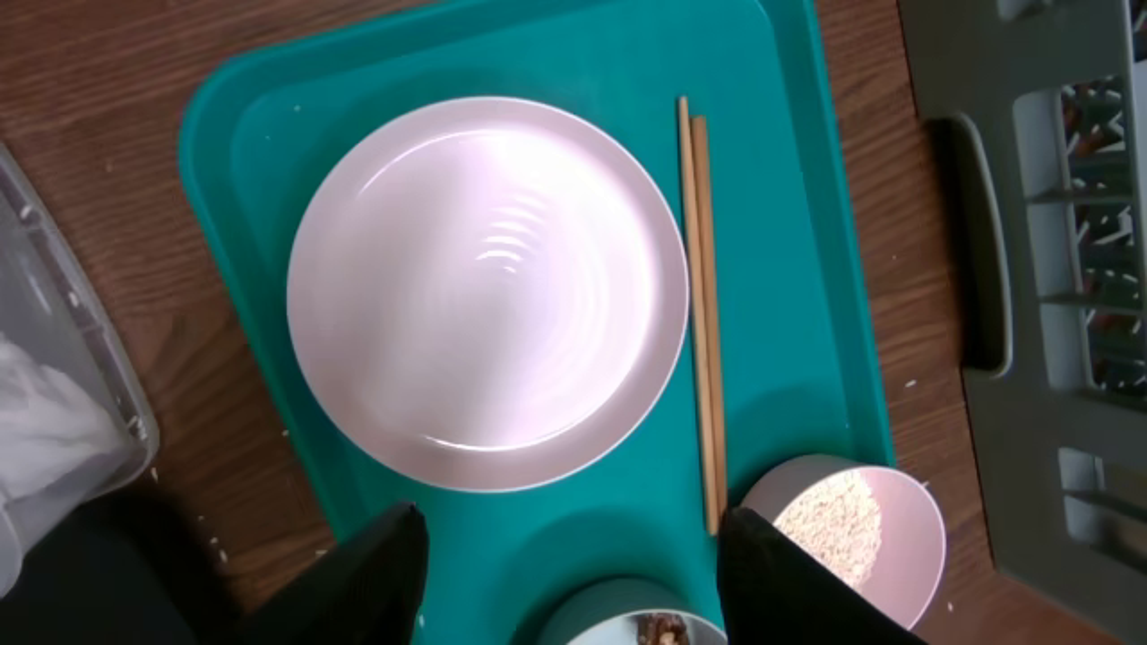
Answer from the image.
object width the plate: 18.8 cm.
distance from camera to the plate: 28.7 cm.
